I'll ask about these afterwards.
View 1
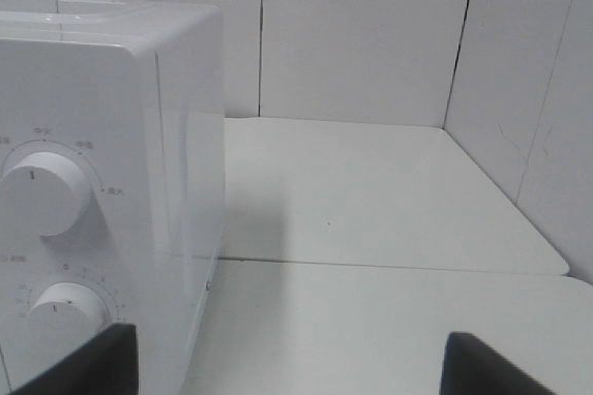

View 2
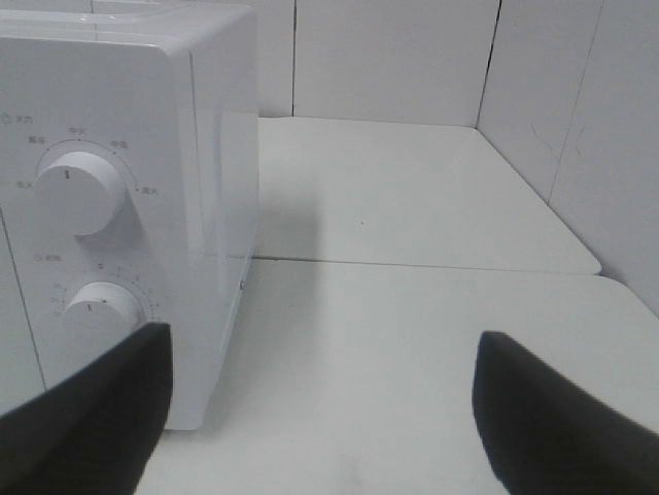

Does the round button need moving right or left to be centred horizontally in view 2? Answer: right
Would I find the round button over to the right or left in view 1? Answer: left
